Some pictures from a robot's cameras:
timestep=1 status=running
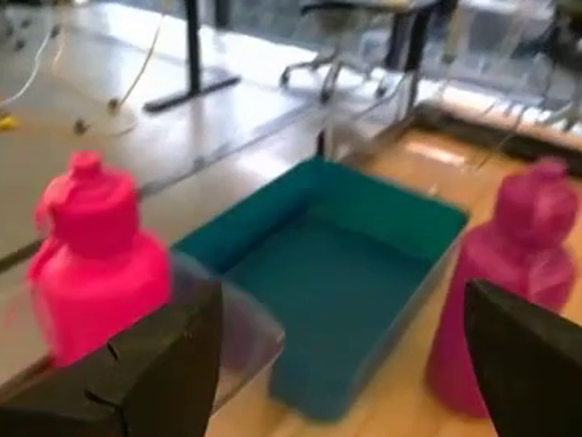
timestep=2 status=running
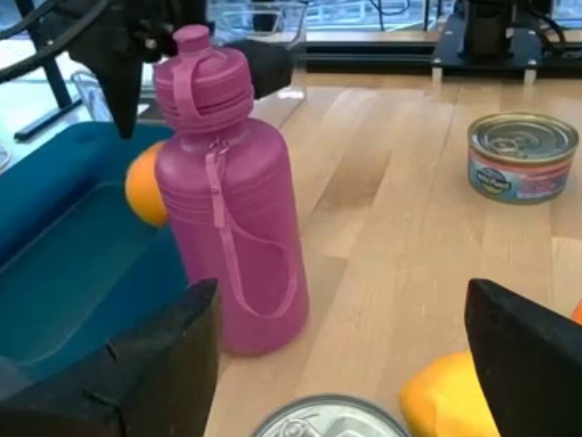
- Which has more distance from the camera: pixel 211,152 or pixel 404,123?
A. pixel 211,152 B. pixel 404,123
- B.
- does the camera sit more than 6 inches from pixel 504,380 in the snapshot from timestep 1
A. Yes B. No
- B.
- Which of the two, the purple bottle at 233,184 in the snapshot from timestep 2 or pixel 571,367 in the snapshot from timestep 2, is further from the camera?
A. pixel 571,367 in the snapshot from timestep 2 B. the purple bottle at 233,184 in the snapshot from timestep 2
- B.
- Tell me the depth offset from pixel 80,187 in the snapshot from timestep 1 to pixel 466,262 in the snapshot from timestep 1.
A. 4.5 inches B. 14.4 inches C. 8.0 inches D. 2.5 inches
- D.
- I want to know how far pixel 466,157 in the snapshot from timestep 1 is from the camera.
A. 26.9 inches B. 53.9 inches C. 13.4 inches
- A.
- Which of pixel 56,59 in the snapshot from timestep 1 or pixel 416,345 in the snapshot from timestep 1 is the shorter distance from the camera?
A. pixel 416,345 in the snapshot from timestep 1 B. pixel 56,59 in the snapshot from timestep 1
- A.
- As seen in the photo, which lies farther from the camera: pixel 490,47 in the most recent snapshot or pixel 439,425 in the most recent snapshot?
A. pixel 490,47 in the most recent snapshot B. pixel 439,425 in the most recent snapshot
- A.
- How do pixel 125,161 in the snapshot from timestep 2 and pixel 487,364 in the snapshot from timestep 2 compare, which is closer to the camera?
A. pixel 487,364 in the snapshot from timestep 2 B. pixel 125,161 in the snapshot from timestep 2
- A.
